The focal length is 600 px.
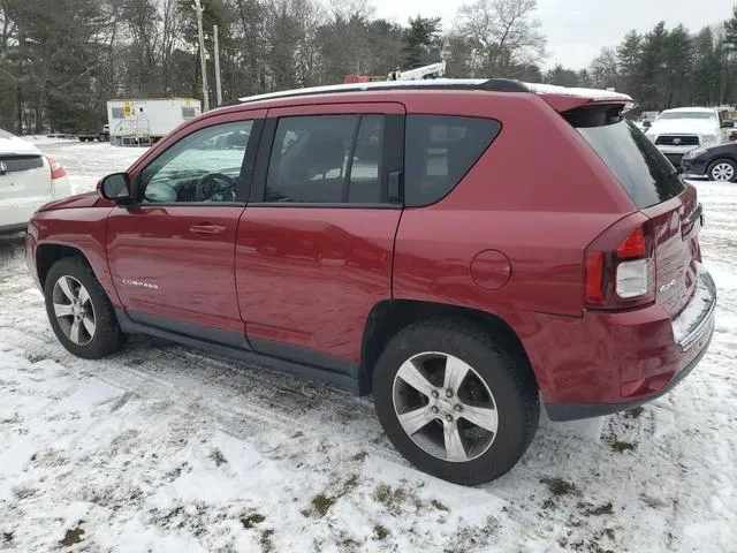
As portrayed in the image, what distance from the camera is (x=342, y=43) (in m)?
58.2

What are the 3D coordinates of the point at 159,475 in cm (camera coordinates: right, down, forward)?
(-102, 97, 295)

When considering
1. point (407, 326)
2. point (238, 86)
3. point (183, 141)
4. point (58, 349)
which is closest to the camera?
point (407, 326)

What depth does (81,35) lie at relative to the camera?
2121 inches

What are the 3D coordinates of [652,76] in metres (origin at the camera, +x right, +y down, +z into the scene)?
(36.39, -25.62, 77.19)

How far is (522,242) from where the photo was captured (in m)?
2.42

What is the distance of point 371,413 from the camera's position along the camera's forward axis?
3553 millimetres

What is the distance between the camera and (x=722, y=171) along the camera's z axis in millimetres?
13492

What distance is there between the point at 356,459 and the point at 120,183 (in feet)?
7.43

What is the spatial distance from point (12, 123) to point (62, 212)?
2399 inches

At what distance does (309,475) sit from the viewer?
9.63 feet

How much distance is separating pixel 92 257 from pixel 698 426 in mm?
3903

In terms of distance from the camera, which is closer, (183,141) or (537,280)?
(537,280)

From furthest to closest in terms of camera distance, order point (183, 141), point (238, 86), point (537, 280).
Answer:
1. point (238, 86)
2. point (183, 141)
3. point (537, 280)

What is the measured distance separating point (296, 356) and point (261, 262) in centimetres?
54

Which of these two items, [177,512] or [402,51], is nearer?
[177,512]

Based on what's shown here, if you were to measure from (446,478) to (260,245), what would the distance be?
1492mm

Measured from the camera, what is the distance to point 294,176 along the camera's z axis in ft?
10.5

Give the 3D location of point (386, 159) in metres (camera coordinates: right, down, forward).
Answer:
(0.08, -0.56, 2.86)

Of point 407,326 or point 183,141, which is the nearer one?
point 407,326

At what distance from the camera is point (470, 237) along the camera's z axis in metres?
2.53

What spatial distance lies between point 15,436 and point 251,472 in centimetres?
142

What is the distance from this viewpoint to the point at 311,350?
3.18 metres
